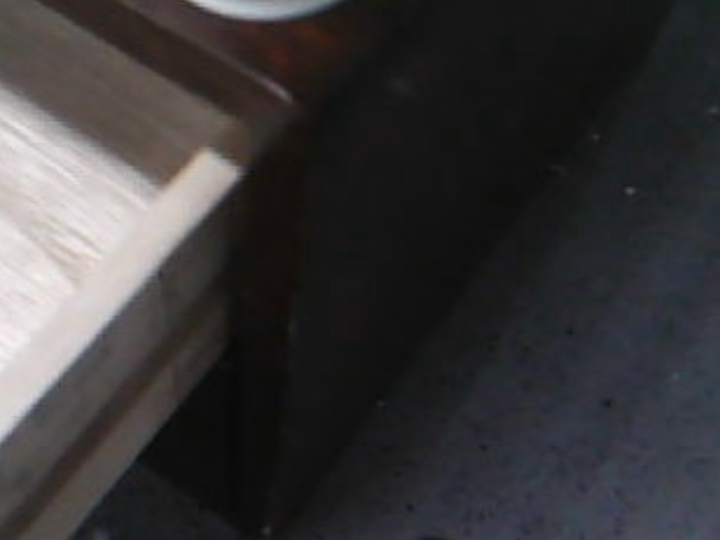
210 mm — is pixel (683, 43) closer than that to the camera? no
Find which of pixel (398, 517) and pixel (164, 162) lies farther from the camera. pixel (398, 517)
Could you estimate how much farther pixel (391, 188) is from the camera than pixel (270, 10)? 51 mm
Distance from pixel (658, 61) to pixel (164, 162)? 260 mm
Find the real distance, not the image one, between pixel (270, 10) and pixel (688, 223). 275 mm
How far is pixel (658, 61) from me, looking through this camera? 451 mm
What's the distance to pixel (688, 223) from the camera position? 412 mm
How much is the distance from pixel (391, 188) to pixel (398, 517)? 154 mm
